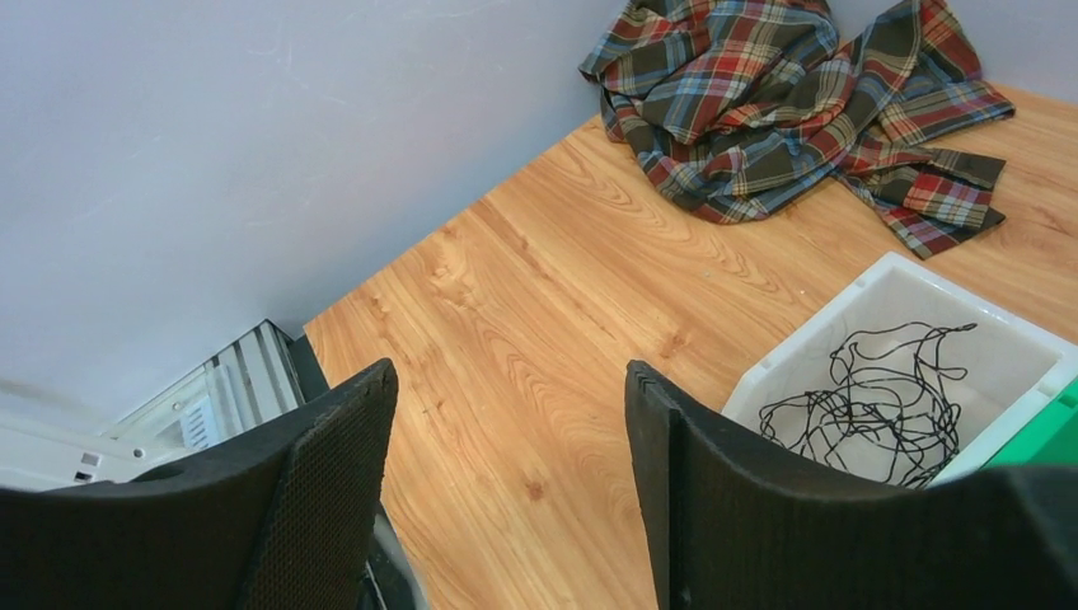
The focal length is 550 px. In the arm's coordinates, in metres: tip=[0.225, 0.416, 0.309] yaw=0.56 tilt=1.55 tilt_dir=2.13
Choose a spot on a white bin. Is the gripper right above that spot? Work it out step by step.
White bin: pixel (1020, 361)
Going straight down, the gripper lands at: (657, 594)
Gap right in the picture ≈ 0.239 m
Gap up in the picture ≈ 0.099 m
Picture right, in the arm's axes = (cos(yaw), sin(yaw)) = (cos(0.56), sin(0.56)) = (0.847, 0.531)
Picture up, in the arm's axes = (-sin(yaw), cos(yaw)) = (-0.531, 0.847)
Move = gap right × picture right + gap up × picture up = 0.239 × (0.847, 0.531) + 0.099 × (-0.531, 0.847) = (0.150, 0.211) m
Goal = tip + move = (0.225, 0.416) + (0.150, 0.211) = (0.375, 0.627) m
Distance to move = √(0.150² + 0.211²) = 0.259 m
Lined up (within 0.02 m)? 0.259 ≥ 0.02, so no
